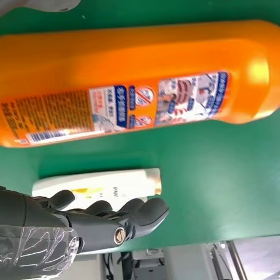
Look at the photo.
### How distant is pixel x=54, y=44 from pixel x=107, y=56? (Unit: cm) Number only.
3.4

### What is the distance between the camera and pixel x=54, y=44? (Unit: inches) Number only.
5.9

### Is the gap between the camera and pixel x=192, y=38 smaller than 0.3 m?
yep

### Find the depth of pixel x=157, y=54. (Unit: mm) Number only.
159

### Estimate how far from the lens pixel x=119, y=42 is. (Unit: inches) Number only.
6.2

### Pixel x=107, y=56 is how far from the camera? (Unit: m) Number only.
0.154

